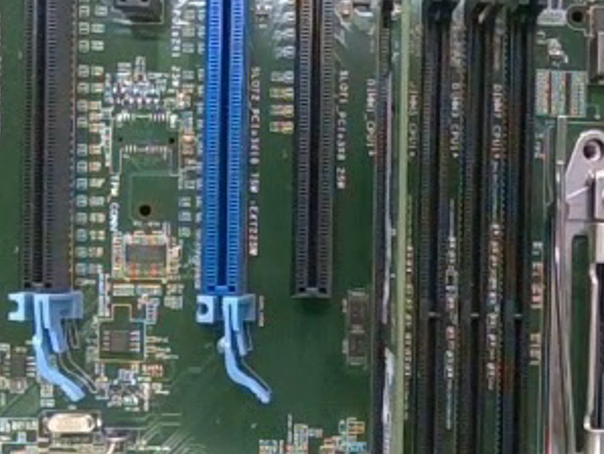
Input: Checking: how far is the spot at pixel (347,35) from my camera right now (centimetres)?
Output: 19.7 centimetres
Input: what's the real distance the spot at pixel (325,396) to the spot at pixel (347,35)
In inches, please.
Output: 3.4 inches
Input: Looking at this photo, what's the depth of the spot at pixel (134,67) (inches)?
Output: 7.8 inches
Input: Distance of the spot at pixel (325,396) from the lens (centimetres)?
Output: 19.1 centimetres
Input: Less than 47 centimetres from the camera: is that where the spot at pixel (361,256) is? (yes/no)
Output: yes
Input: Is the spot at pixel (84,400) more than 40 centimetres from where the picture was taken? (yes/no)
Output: no
